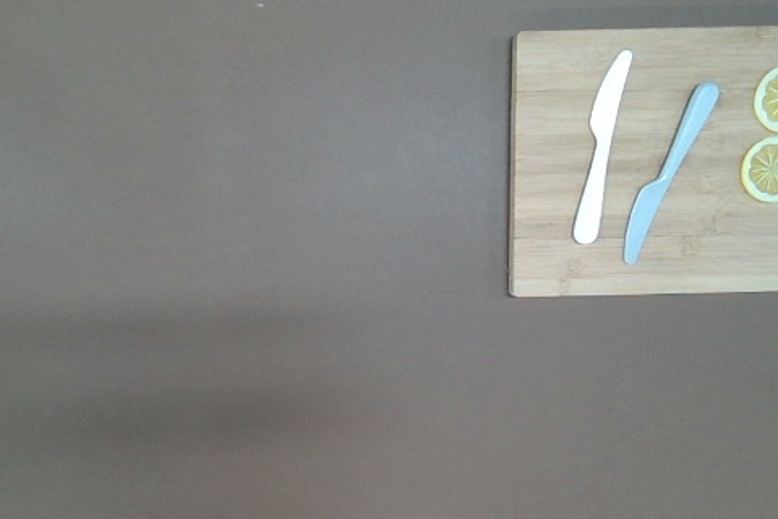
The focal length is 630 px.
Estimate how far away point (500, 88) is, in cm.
57.4
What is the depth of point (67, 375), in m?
0.61
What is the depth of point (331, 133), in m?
0.58
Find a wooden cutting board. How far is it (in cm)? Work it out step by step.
Position in the image: (538, 179)
Opposite edges: (683, 27), (688, 292)
Apparent span = sqrt((688 - 683)**2 + (292 - 27)**2) = 265 px
Actual span ~ 23.9 cm
Distance from the camera = focal length * actual span / apparent span = 630 * 23.9 / 265 = 56.8 cm
